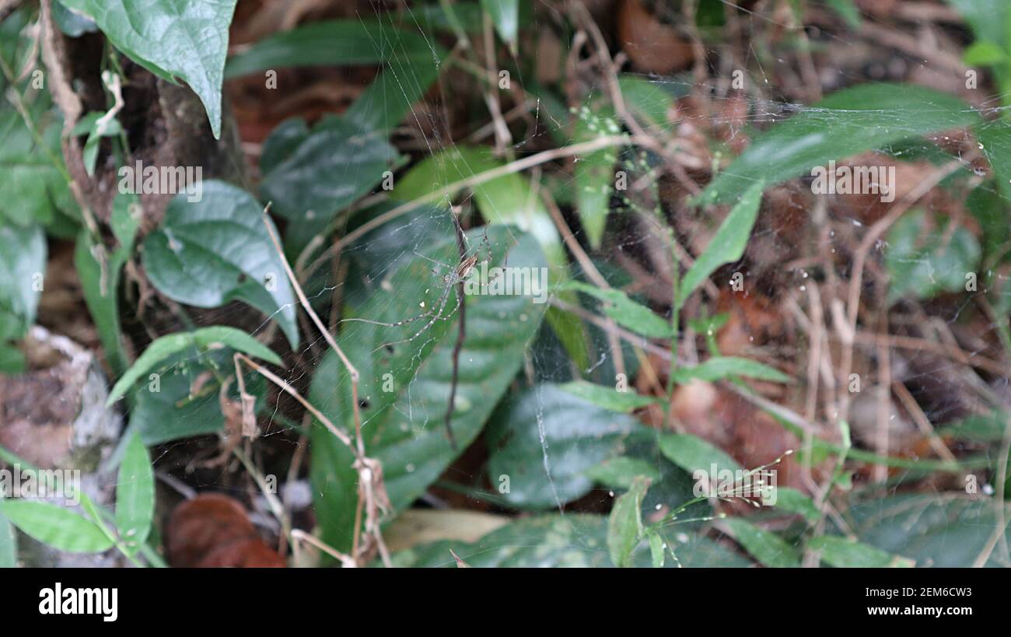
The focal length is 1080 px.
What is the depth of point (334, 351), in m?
0.32
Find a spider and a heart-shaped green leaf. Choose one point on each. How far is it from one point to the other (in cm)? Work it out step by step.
Spider: pixel (447, 288), depth ≈ 32.4 cm
Heart-shaped green leaf: pixel (219, 256), depth ≈ 34.3 cm
Offset across the image ≈ 7.4 cm
Depth offset = 34.3 - 32.4 = 1.9 cm
Straight-line distance = √(offset across the image² + depth offset²) = √(7.4² + 1.9²) = 7.6 cm
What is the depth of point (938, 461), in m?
0.39
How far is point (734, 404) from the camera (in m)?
0.41
